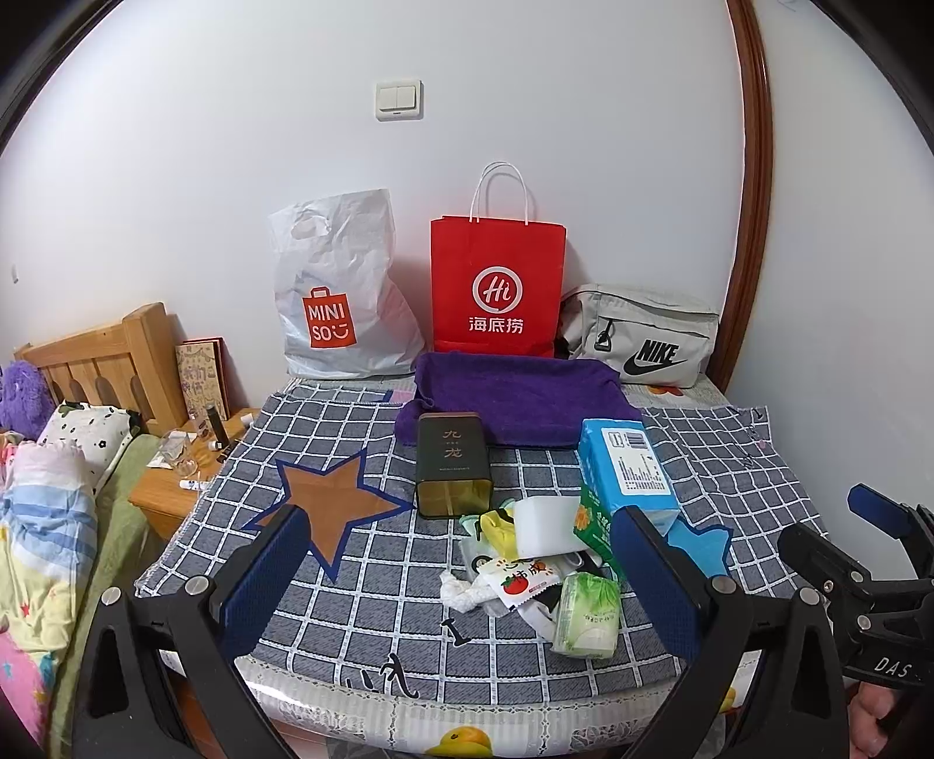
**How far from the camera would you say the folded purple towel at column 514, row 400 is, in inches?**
The z-distance from the camera to the folded purple towel at column 514, row 400 is 23.1 inches.

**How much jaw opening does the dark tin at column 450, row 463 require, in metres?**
In reality, the dark tin at column 450, row 463 is 0.078 metres wide.

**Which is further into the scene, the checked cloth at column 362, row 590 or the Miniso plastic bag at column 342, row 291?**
Of the checked cloth at column 362, row 590 and the Miniso plastic bag at column 342, row 291, the more remote from the camera is the Miniso plastic bag.

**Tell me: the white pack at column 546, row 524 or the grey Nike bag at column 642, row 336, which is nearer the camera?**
Comparing the white pack at column 546, row 524 with the grey Nike bag at column 642, row 336, the nearer to the camera is the white pack.

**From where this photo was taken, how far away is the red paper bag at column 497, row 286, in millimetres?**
Measured from the camera, the red paper bag at column 497, row 286 is 588 millimetres away.

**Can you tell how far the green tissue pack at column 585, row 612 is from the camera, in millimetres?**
The camera sees the green tissue pack at column 585, row 612 at a depth of 249 millimetres.

